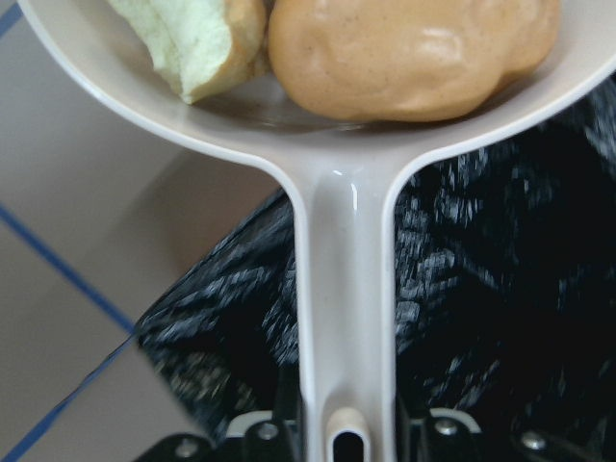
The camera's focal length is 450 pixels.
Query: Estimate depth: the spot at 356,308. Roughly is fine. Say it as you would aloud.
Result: Fourteen centimetres.
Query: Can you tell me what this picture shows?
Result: A pale, glossy scoop-like piece with a long stem holds a tan lump and a pale yellow-green chunk, above shiny black plastic and light tiles with blue lines.
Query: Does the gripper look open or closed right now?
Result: It's hard to tell
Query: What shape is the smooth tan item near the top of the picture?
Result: Rounded and lumpy
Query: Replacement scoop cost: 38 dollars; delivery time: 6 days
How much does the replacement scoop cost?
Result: The replacement scoop costs 38 dollars.
